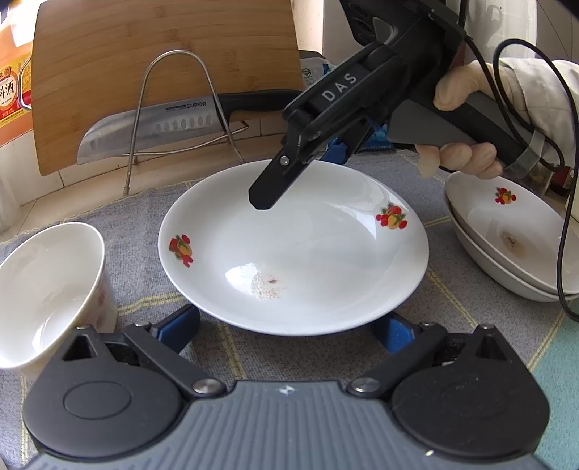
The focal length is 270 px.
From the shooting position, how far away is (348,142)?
0.732 ft

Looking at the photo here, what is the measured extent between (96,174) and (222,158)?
0.20 metres

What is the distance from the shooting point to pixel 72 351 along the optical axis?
6.5 cm

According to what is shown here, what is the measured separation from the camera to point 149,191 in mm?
259

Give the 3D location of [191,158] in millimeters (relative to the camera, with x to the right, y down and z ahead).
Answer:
(-125, -112, 329)

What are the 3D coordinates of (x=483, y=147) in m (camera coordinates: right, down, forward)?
(0.129, -0.062, 0.133)

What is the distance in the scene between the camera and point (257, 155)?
0.34 m

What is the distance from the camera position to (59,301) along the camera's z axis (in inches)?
5.65

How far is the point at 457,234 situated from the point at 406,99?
0.11 m

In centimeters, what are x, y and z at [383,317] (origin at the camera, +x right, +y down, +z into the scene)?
(4.6, 3.6, 12.0)

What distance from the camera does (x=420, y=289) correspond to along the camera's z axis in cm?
16.8

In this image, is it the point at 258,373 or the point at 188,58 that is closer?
the point at 258,373

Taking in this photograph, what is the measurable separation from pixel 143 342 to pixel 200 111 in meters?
0.26

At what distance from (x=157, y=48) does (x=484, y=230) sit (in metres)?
0.40

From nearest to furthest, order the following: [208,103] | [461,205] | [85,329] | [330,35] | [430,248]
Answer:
[85,329] → [430,248] → [461,205] → [208,103] → [330,35]

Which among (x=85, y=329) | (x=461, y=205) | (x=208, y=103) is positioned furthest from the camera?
(x=208, y=103)

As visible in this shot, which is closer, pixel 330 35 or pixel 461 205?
pixel 461 205

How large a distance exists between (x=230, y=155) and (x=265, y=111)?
0.249 ft

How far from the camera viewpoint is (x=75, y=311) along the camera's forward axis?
0.466 ft

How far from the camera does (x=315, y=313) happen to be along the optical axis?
14.6 cm

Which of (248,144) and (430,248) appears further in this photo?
(248,144)

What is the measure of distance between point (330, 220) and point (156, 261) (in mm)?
139

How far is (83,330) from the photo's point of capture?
0.253 ft
